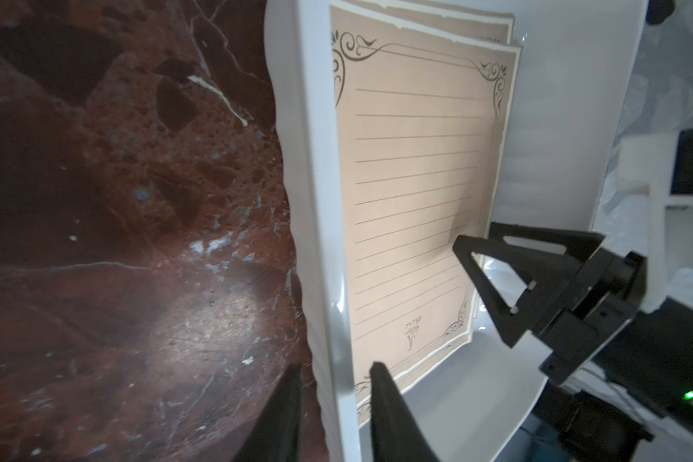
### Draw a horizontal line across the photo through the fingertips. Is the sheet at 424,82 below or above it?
Above

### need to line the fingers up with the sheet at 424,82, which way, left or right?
Right

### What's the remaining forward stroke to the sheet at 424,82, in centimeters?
About 12.5 cm

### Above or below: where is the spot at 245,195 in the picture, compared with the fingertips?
Above

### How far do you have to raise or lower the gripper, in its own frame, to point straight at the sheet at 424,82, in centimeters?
Up by 9.2 cm

